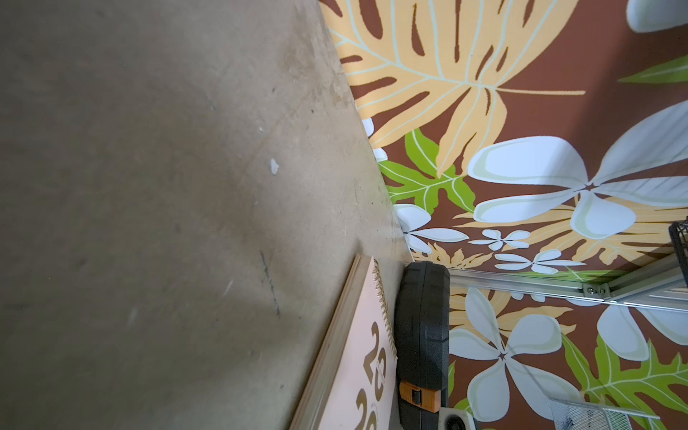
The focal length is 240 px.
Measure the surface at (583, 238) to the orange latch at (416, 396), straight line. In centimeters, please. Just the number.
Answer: 33.8
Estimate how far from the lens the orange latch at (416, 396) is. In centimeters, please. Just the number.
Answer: 33.1
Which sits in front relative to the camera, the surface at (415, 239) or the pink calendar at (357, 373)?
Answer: pink calendar at (357, 373)
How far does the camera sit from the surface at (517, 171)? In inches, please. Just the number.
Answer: 10.9
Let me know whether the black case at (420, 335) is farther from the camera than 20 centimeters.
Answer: yes
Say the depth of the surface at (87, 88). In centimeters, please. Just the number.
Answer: 4.8
